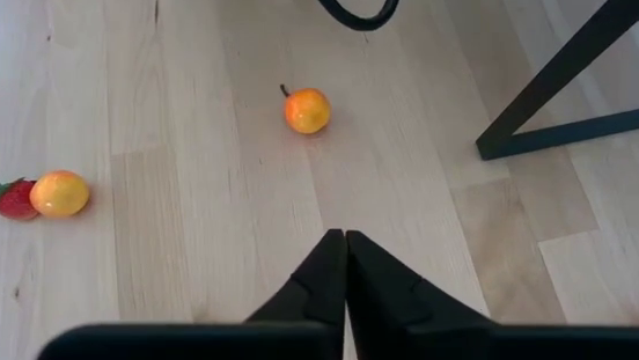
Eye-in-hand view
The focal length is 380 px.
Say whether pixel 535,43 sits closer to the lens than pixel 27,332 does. No
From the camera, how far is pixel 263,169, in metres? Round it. 0.27m
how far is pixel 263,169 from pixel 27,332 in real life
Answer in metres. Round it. 0.18m
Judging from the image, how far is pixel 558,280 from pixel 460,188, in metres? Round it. 0.09m
